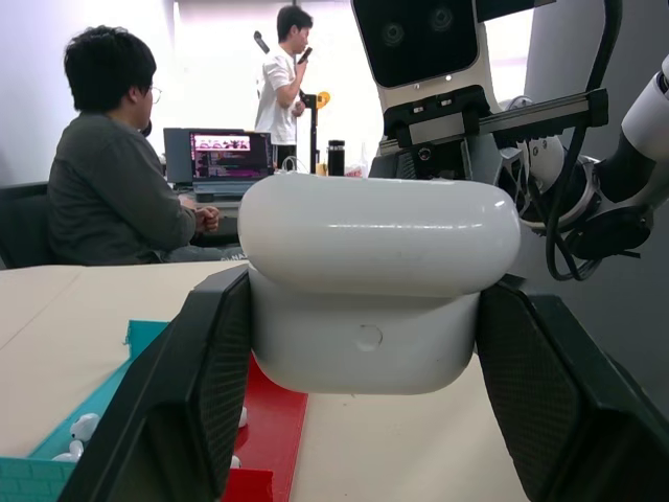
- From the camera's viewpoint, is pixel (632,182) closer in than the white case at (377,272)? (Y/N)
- N.
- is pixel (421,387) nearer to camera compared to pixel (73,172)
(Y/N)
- Y.
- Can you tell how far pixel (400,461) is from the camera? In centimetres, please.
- 28.7 centimeters.
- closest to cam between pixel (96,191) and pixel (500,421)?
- Pixel (500,421).
